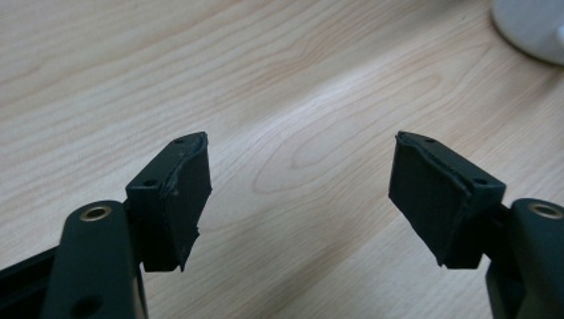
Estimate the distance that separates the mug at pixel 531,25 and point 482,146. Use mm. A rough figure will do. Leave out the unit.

82

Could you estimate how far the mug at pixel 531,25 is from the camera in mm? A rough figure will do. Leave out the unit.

164

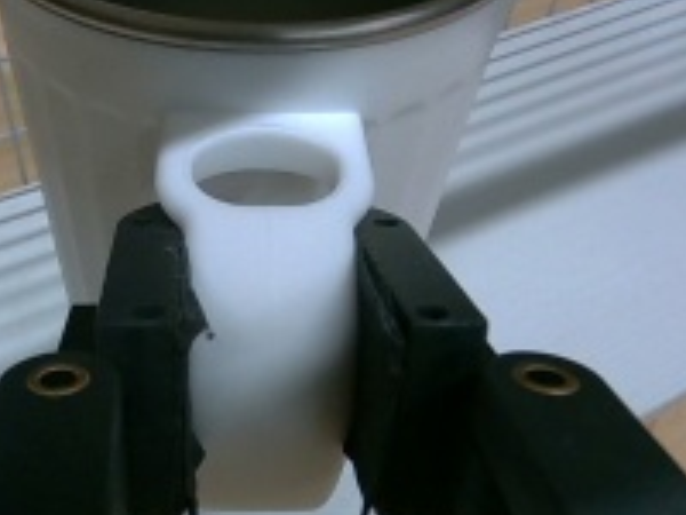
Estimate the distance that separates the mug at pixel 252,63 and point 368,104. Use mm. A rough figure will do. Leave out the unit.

17

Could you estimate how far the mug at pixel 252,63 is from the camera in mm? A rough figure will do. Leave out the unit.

87

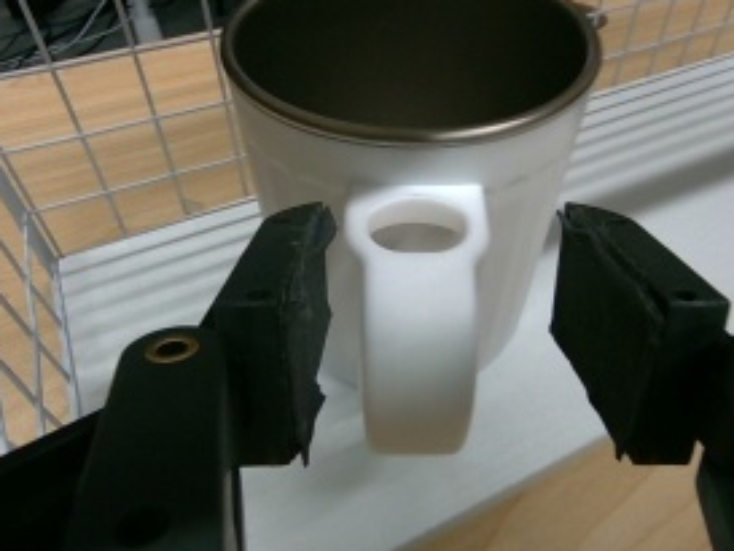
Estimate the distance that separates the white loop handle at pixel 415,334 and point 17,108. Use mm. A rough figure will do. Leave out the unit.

314

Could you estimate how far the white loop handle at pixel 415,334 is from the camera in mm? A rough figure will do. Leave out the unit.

93

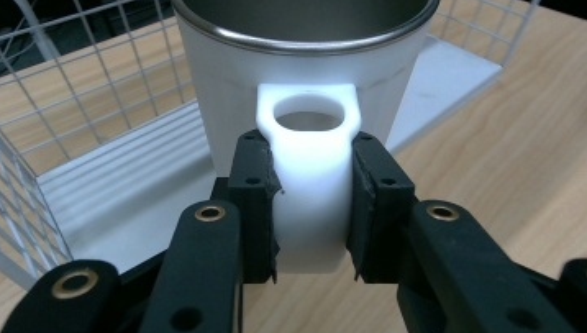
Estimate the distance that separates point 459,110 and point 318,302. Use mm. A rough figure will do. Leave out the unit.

219

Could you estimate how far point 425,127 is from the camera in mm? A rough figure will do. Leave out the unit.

293

